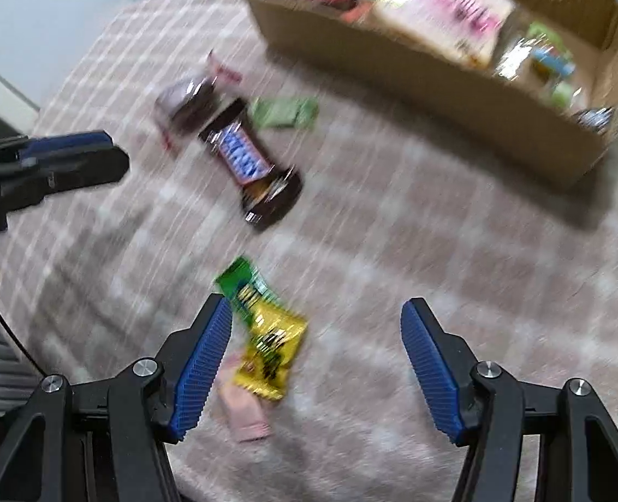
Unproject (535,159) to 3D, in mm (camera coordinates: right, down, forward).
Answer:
(125, -47, 150)

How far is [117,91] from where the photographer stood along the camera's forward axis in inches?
10.83

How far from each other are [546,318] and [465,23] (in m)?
0.179

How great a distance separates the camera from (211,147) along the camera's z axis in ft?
0.683

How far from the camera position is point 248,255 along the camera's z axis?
0.633 feet

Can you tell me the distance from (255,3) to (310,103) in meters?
0.083

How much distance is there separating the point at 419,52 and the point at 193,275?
178mm

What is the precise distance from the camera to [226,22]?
0.262 m

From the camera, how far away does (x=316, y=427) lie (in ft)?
0.521

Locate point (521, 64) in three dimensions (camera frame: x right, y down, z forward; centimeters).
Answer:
(15.1, -12.7, 17.4)

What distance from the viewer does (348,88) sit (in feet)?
0.686

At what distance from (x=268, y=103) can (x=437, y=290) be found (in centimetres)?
16.5

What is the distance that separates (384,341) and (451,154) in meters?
0.114

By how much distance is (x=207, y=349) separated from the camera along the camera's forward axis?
0.096m

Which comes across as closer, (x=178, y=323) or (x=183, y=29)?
(x=178, y=323)

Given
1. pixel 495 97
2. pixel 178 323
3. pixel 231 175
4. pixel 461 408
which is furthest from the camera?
pixel 231 175

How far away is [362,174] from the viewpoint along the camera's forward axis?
19.1 cm

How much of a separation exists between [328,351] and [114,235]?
6.86 inches

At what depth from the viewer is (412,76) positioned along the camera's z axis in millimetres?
160

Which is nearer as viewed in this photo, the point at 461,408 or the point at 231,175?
the point at 461,408

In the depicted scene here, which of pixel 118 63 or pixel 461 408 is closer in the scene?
pixel 461 408

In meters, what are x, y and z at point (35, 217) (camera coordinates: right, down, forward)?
(-0.278, -0.025, 0.257)

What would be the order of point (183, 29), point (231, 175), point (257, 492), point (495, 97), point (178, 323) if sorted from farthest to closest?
point (183, 29)
point (231, 175)
point (178, 323)
point (257, 492)
point (495, 97)
